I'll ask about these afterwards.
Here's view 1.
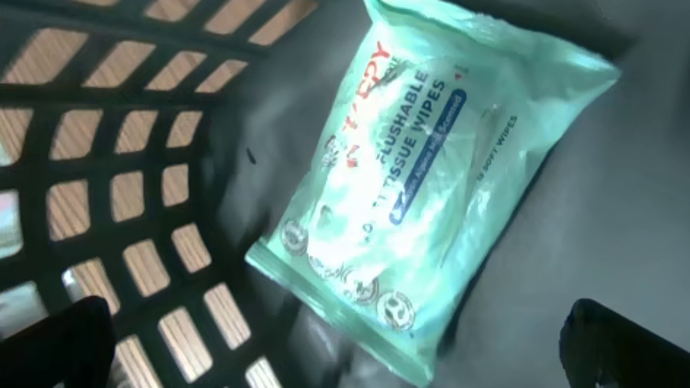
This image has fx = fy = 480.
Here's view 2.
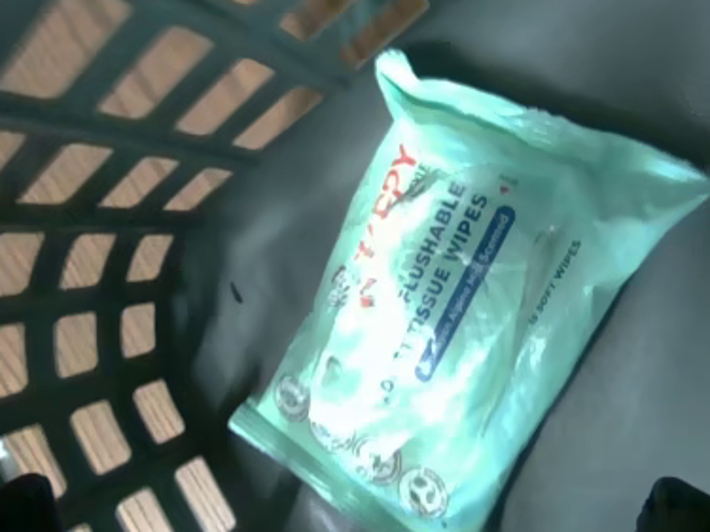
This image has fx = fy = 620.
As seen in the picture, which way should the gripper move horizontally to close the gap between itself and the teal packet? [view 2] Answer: Right
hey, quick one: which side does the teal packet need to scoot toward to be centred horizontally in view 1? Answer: Left
